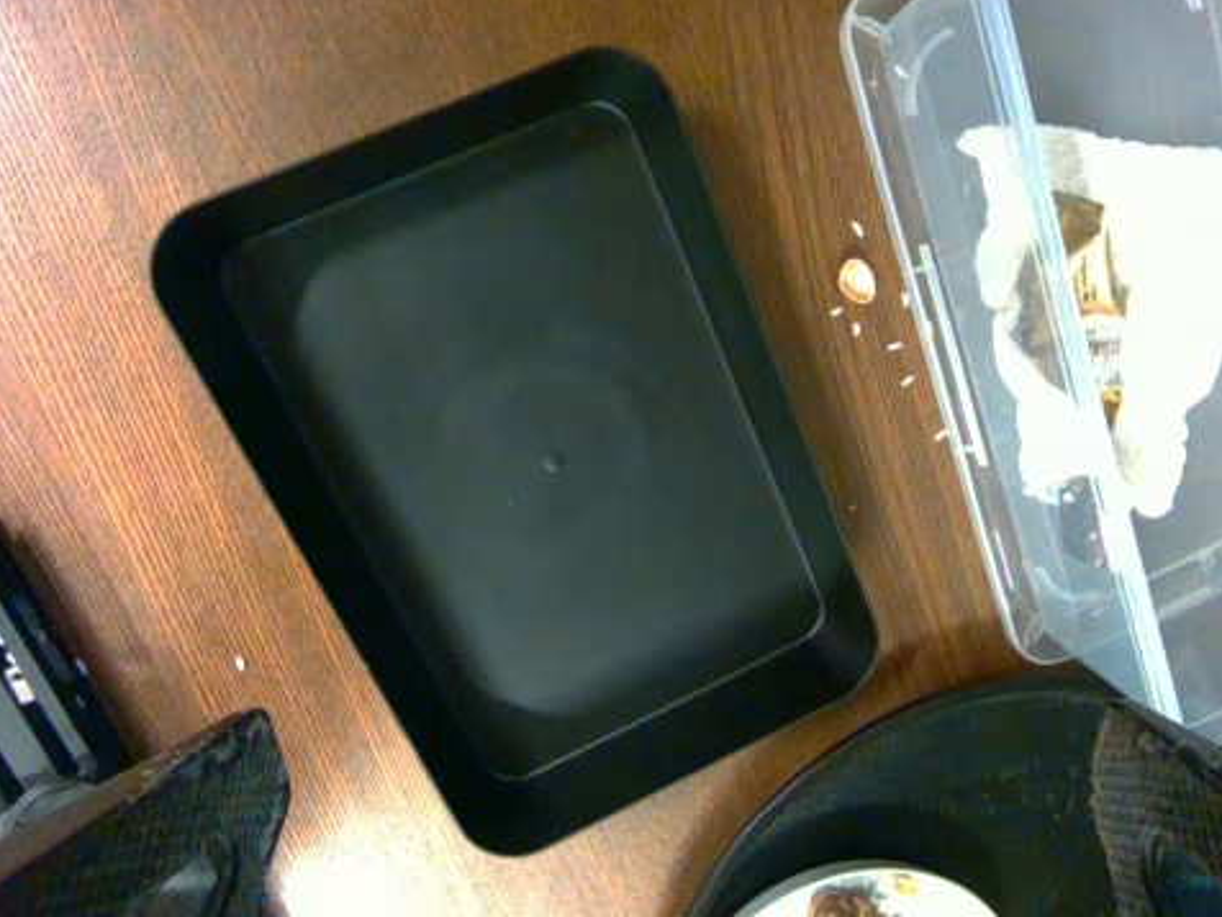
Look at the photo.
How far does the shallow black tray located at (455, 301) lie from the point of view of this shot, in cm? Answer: Approximately 32.8 cm.
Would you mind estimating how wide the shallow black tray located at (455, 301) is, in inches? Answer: Around 7.8 in, I'd say.
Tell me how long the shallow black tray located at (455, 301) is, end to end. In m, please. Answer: close to 0.281 m
